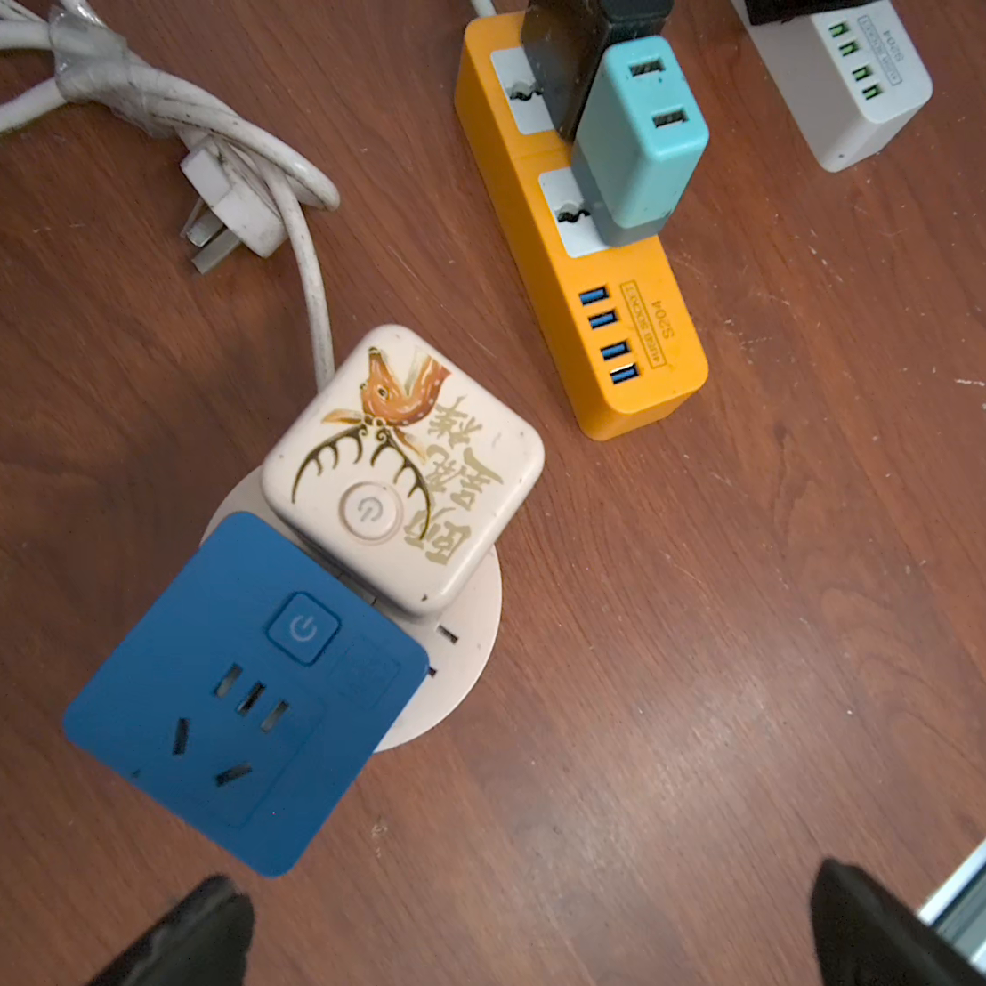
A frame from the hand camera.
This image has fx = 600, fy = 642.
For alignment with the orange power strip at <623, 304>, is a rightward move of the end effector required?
yes

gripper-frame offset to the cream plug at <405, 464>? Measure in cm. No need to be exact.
left by 3, then up by 4, then forward by 8

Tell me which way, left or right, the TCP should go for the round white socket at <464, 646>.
left

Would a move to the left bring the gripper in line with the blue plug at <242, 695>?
yes

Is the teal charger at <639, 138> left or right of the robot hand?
right

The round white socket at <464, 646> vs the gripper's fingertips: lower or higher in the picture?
higher

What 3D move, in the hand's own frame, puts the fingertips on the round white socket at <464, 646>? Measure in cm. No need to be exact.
left by 3, then down by 4, then forward by 11

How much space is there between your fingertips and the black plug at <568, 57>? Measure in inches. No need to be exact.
10

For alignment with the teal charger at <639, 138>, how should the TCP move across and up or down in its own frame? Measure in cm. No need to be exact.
right by 3, then up by 11

